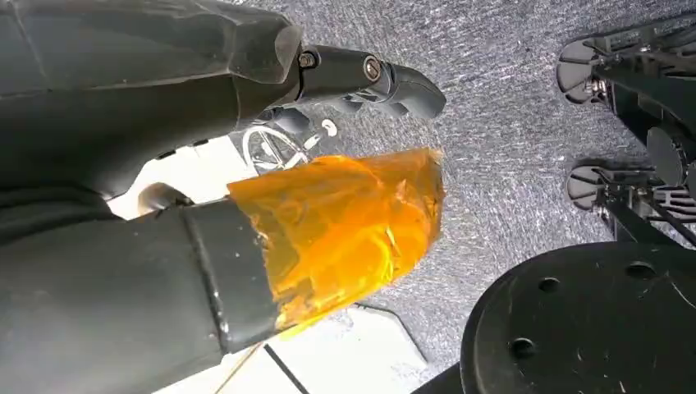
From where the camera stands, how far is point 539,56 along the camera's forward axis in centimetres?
56.1

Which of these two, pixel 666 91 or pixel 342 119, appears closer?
pixel 666 91

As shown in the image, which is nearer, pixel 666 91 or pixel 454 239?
pixel 666 91

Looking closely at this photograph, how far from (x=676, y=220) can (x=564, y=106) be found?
0.241 m

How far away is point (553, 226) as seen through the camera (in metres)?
0.712

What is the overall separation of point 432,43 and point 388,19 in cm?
9.9

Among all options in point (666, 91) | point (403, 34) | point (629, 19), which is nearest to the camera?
point (666, 91)

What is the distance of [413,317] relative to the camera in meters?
1.204

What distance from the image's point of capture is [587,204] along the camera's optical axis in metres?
0.635

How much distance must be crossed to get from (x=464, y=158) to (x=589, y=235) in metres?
0.282

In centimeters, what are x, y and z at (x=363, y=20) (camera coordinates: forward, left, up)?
(70.1, -1.8, 35.7)

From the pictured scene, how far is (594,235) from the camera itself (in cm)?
67.0

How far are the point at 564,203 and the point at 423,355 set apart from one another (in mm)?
874

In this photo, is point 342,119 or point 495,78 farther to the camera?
point 342,119

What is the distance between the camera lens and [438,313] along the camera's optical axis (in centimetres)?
111.3

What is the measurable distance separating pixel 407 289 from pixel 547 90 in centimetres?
74.1

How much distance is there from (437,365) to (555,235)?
80.4cm

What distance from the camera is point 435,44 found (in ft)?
2.135

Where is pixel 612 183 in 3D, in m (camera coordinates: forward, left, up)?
(0.580, -0.431, 0.026)

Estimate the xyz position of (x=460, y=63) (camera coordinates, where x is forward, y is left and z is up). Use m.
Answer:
(0.644, -0.195, 0.249)

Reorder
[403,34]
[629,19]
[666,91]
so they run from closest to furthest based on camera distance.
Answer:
[666,91], [629,19], [403,34]

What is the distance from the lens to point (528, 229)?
0.753 metres

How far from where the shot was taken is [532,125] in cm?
62.9
